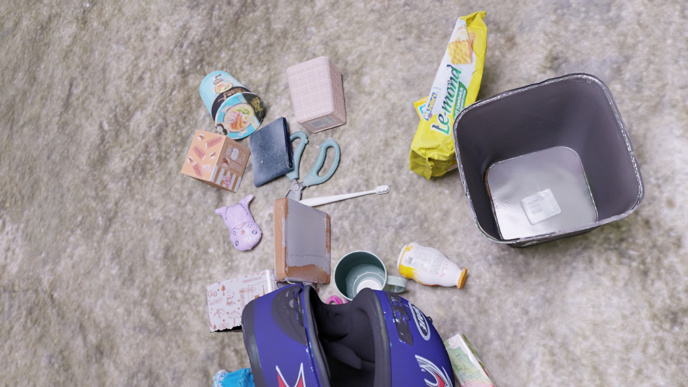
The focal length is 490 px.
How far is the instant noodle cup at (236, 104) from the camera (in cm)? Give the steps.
Opposite edges: (200, 84), (258, 127)
Actual size across the view ≈ 15.0 cm
Apparent size = √((258 - 200)² + (127 - 84)²) = 72 px
Distance from the camera = focal length · actual size / apparent size = 490 · 15.0 / 72 = 102.1 cm
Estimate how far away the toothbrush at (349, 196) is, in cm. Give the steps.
Opposite edges: (303, 203), (390, 188)
Actual size across the view ≈ 16.3 cm
Apparent size = √((390 - 303)² + (203 - 188)²) = 88 px
Distance from the camera = focal length · actual size / apparent size = 490 · 16.3 / 88 = 90.8 cm
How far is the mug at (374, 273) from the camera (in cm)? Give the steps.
Opposite edges: (337, 289), (405, 279)
Actual size across the view ≈ 11.3 cm
Apparent size = √((405 - 337)² + (289 - 279)²) = 69 px
Distance from the camera = focal length · actual size / apparent size = 490 · 11.3 / 69 = 80.2 cm
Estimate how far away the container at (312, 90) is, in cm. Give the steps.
Opposite edges: (311, 59), (325, 129)
Actual size across the view ≈ 13.8 cm
Apparent size = √((325 - 311)² + (129 - 59)²) = 71 px
Distance from the camera = focal length · actual size / apparent size = 490 · 13.8 / 71 = 95.2 cm
